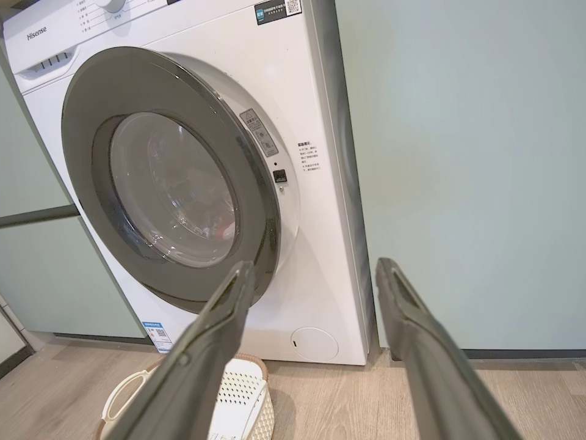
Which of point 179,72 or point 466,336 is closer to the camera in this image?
point 179,72

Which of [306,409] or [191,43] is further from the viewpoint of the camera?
[306,409]

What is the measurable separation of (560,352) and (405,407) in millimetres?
316

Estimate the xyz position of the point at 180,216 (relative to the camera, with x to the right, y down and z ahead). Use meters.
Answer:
(-0.236, -0.007, 0.649)

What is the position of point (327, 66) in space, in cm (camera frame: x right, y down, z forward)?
(5.0, -22.2, 42.6)

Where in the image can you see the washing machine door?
(167, 183)

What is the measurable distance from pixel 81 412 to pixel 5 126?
69.6cm

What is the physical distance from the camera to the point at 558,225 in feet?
1.405

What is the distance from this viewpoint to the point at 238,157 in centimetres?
46.9

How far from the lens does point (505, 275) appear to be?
1.590ft

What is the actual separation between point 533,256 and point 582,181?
0.135m

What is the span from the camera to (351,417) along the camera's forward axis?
0.585m

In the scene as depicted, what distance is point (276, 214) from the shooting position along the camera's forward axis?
49.5 cm

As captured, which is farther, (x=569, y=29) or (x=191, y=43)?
(x=191, y=43)

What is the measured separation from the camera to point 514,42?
351 mm

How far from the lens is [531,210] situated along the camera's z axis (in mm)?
429

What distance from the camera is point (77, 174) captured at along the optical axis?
601mm

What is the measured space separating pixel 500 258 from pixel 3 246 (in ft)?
4.030
